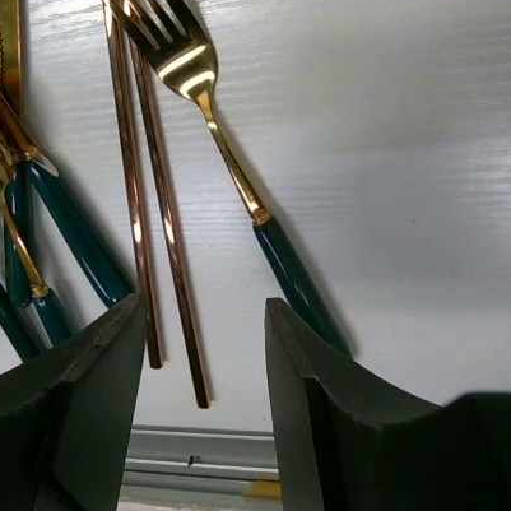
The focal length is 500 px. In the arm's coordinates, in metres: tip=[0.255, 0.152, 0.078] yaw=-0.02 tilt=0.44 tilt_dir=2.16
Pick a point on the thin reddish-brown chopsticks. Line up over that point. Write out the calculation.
Thin reddish-brown chopsticks: at (136, 196)
Going straight down, the gripper lands at: (248, 220)
Offset right in the image ≈ -0.048 m
Offset up in the image ≈ 0.004 m
Image right, in the arm's axes = (cos(yaw), sin(yaw)) = (cos(-0.02), sin(-0.02)) = (1.000, -0.020)
Image up, in the arm's axes = (-sin(yaw), cos(yaw)) = (0.020, 1.000)
Move = offset right · image right + offset up · image up = -0.048 · (1.000, -0.020) + 0.004 · (0.020, 1.000) = (-0.048, 0.005) m
Target = tip + move = (0.255, 0.152) + (-0.048, 0.005) = (0.207, 0.157) m
Length of the move = √((-0.048)² + 0.005²) = 0.048 m
Already lined up (within 0.02 m)? 0.048 ≥ 0.02, so no
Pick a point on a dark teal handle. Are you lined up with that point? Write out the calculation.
Dark teal handle: at (295, 275)
Going straight down, the gripper lands at: (248, 220)
Offset right in the image ≈ 0.020 m
Offset up in the image ≈ -0.023 m
Image right, in the arm's axes = (cos(yaw), sin(yaw)) = (cos(-0.02), sin(-0.02)) = (1.000, -0.020)
Image up, in the arm's axes = (-sin(yaw), cos(yaw)) = (0.020, 1.000)
Move = offset right · image right + offset up · image up = 0.020 · (1.000, -0.020) + (-0.023) · (0.020, 1.000) = (0.020, -0.023) m
Target = tip + move = (0.255, 0.152) + (0.020, -0.023) = (0.275, 0.129) m
Length of the move = √(0.020² + (-0.023)²) = 0.030 m
Lined up (within 0.02 m)? 0.030 ≥ 0.02, so no
